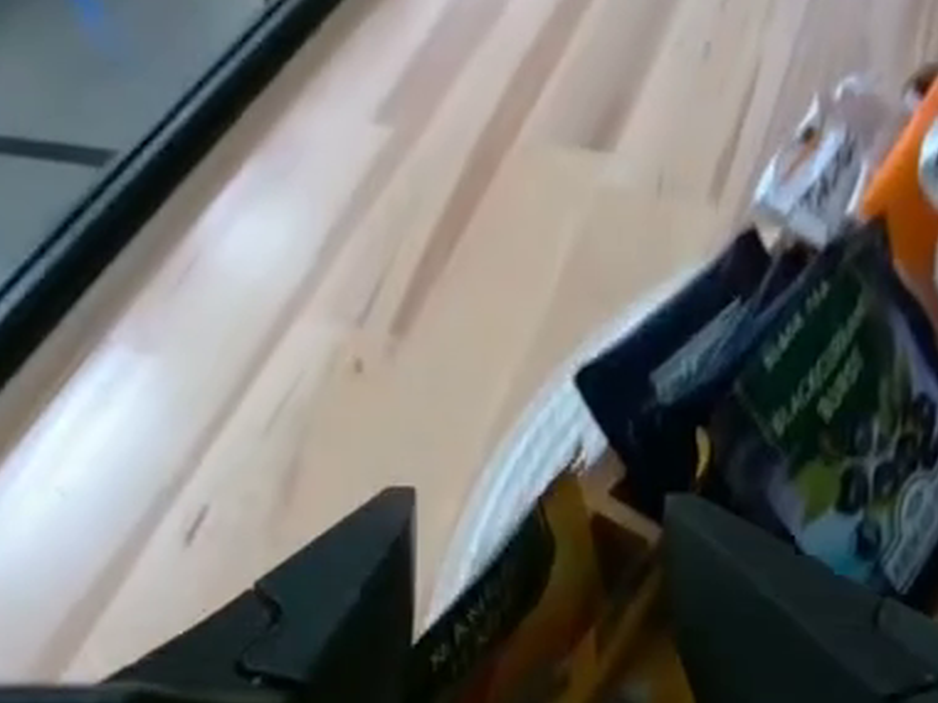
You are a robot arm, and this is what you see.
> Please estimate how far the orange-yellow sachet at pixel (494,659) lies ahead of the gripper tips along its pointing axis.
The forward offset of the orange-yellow sachet at pixel (494,659) from the gripper's fingertips along the approach axis is 27 mm.
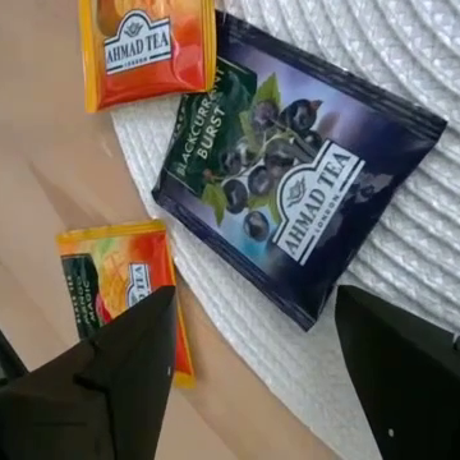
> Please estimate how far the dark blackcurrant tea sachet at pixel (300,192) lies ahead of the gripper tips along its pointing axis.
The forward offset of the dark blackcurrant tea sachet at pixel (300,192) from the gripper's fingertips along the approach axis is 17 mm.
